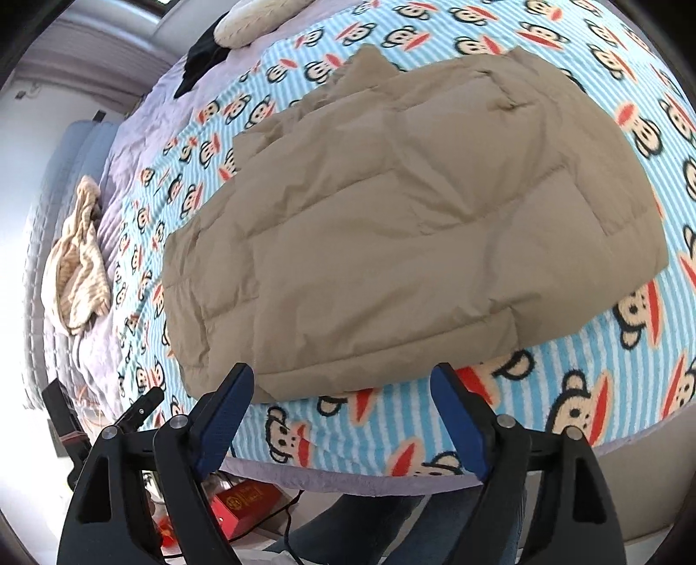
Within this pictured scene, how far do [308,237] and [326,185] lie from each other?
0.044 meters

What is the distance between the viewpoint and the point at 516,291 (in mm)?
125

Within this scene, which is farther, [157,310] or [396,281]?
[157,310]

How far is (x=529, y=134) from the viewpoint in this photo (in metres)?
0.123

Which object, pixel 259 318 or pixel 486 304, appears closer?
pixel 486 304

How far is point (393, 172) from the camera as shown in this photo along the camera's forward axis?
0.569ft

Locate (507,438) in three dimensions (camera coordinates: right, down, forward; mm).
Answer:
(50, 42, 61)

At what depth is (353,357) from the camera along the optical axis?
18.4cm

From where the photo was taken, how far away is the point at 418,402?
19.9 cm

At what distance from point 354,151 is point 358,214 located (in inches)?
2.14

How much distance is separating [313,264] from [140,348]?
0.576 meters

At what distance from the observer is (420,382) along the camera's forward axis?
0.203m

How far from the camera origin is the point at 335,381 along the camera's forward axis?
19.9 centimetres

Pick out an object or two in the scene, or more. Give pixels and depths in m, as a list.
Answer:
- tan jacket [414,226]: 0.168 m

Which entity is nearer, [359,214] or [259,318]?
[359,214]

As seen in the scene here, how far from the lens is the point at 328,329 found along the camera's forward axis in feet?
0.605

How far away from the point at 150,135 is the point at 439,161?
47.19 inches

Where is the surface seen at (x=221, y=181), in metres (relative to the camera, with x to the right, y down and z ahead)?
(-0.216, -0.212, 0.420)
